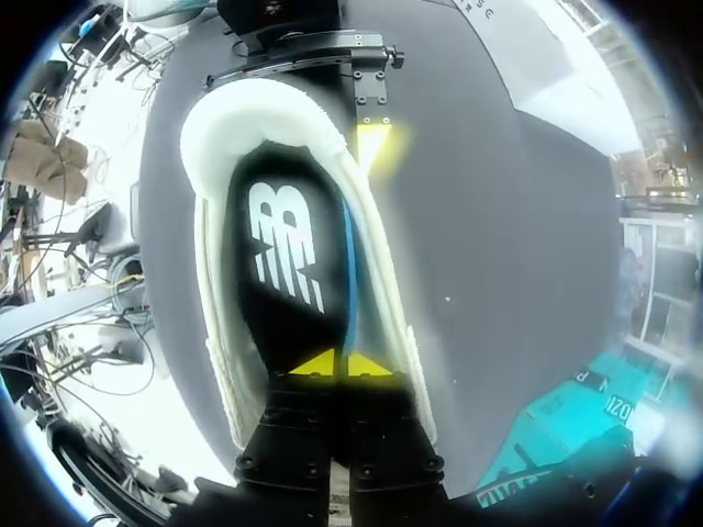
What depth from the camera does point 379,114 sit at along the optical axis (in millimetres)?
112

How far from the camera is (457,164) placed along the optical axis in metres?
0.159

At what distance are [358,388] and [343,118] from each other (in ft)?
0.575

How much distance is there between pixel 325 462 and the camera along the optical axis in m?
0.049

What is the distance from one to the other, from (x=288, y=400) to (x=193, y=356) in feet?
0.510

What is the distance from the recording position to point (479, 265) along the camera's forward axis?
16.9 cm

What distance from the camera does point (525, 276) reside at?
0.173m

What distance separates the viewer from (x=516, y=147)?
0.158 meters

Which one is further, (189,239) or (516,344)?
(516,344)

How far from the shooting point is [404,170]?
158 mm

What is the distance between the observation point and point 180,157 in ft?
0.487

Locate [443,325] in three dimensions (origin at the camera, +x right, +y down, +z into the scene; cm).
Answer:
(8.1, 4.9, 17.4)

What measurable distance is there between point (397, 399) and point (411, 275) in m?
0.106

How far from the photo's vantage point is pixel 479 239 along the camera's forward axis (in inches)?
6.56

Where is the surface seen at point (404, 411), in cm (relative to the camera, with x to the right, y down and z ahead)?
(2.2, 5.2, 6.9)

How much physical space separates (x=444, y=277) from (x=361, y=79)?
153 mm

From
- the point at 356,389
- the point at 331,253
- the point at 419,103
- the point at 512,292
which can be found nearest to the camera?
the point at 356,389

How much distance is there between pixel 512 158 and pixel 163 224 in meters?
0.323

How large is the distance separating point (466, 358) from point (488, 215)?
12.8cm

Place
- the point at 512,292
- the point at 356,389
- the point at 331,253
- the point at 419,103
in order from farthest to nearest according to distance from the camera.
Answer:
the point at 512,292 > the point at 419,103 > the point at 331,253 > the point at 356,389

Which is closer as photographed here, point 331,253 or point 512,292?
point 331,253

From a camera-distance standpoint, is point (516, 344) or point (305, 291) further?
point (516, 344)

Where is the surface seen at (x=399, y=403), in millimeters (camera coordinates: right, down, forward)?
(20, 51, 73)
